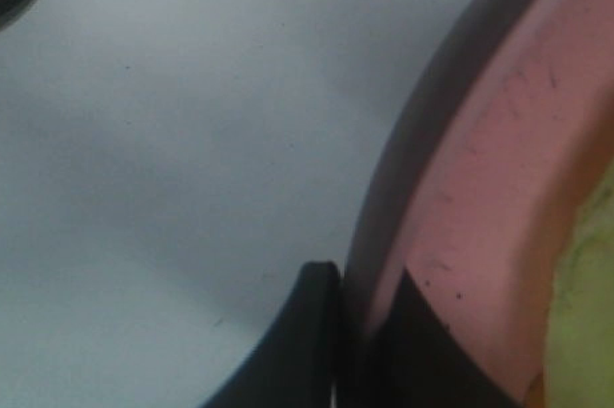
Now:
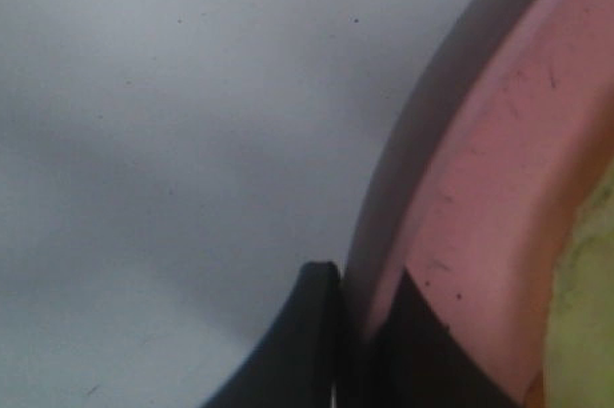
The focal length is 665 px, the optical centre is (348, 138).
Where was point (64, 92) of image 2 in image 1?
[203, 47]
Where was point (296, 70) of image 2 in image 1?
[396, 25]
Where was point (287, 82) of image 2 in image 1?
[387, 36]
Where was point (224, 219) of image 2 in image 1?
[329, 162]
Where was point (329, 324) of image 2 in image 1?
on the gripper
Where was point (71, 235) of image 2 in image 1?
[202, 176]
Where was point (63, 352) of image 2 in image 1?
[191, 282]
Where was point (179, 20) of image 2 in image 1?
out of view
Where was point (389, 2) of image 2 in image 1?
out of view
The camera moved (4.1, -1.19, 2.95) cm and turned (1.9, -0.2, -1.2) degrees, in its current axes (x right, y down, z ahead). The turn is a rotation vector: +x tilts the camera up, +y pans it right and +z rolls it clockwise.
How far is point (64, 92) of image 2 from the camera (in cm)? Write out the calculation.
In image 1: (203, 47)
Lens distortion: small
With the camera's turn undone = (203, 47) rotated by (-1.9, 0.2, 1.2) degrees = (208, 66)
Shift in x = 208 − 64 = 144 px
Pixels from centre = 208 − 348 = -140 px
Depth = (focal length × move right − pixels from centre × move ahead) / shift = (665 × 4.1 − (-140) × 2.95) / 144 = (2726.5 − (-413)) / 144 = 3139.5 / 144 = 21.8 cm
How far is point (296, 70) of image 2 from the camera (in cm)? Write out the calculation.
In image 1: (396, 25)
Lens distortion: small
With the camera's turn undone = (396, 25) rotated by (-1.9, 0.2, 1.2) degrees = (400, 49)
Shift in x = 400 − 296 = 104 px
Pixels from centre = 400 − 348 = 52 px
Depth = (focal length × move right − pixels from centre × move ahead) / shift = (665 × 4.1 − 52 × 2.95) / 104 = (2726.5 − 153.4) / 104 = 2573.1 / 104 = 24.7 cm
